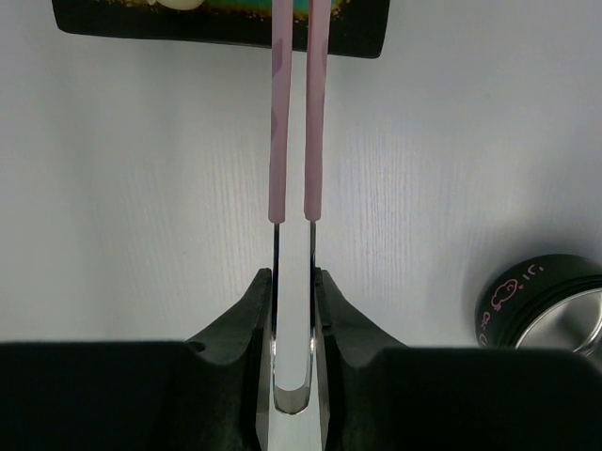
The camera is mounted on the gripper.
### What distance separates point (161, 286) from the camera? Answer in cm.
31.1 cm

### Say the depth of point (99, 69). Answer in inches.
10.1 in

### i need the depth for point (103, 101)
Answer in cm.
26.4 cm

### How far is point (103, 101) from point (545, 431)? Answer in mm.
306 mm

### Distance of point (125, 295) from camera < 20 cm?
Nope

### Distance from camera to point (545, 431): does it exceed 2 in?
Nope

